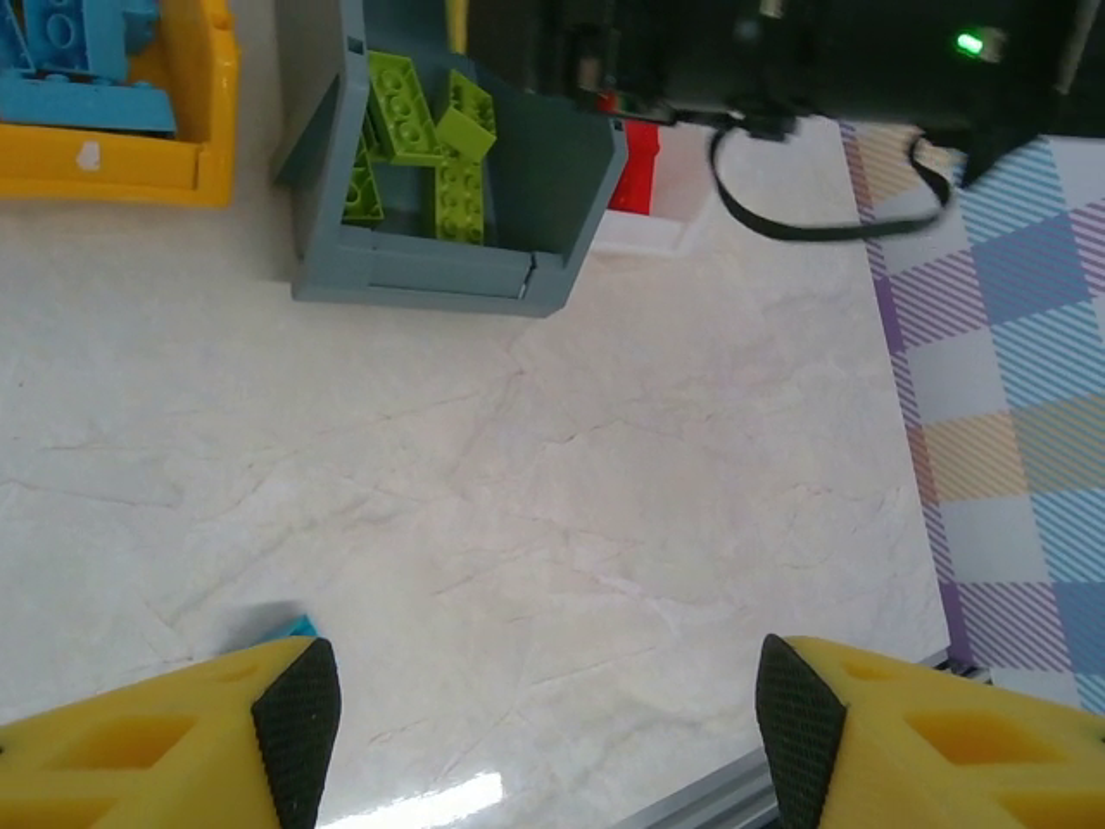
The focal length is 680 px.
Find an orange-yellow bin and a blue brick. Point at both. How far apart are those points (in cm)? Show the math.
Orange-yellow bin: pixel (47, 163), depth ~ 26.7 cm
Blue brick: pixel (56, 102), depth ~ 27.5 cm
Gap across the image ~ 2.8 cm
Depth gap = 27.5 - 26.7 = 0.8 cm
Straight-line distance = sqrt(gap across the image**2 + depth gap**2) = sqrt(2.8**2 + 0.8**2) = 2.9 cm
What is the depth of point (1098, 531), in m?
0.632
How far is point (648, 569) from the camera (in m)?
0.460
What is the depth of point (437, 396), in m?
0.392
